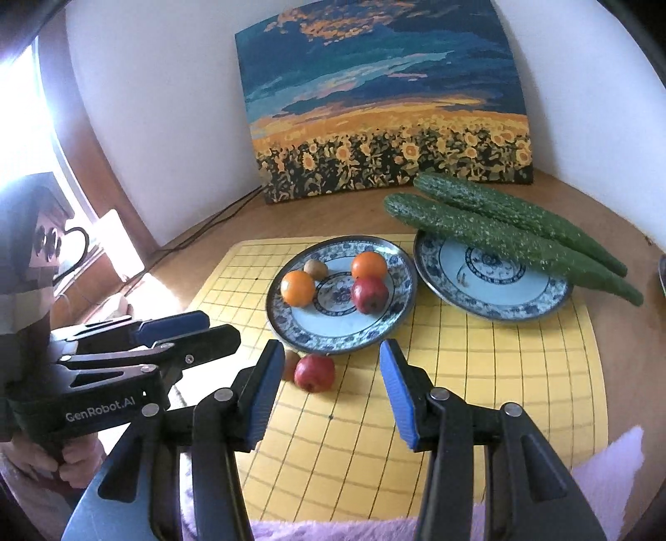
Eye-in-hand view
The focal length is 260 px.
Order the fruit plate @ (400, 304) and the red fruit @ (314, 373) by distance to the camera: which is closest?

the red fruit

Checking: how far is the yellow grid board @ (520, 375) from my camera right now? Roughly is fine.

147 mm

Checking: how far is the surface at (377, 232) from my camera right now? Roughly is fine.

318 mm

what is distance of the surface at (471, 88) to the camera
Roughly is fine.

275 mm

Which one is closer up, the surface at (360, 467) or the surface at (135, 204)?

the surface at (360, 467)

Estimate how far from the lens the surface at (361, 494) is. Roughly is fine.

124 mm

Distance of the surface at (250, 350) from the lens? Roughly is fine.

233 mm

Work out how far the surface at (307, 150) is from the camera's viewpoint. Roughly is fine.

400 mm

